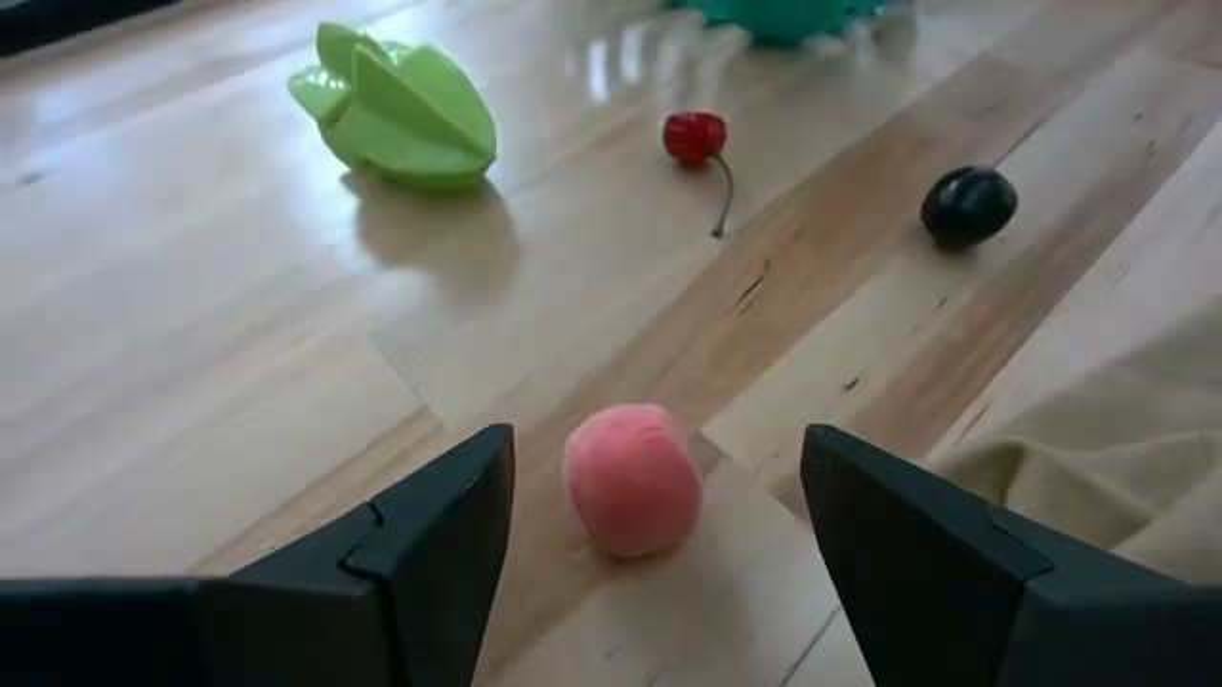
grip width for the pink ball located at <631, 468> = 2.7 cm.
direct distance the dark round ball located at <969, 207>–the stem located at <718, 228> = 7.5 cm.
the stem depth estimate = 20.6 cm.
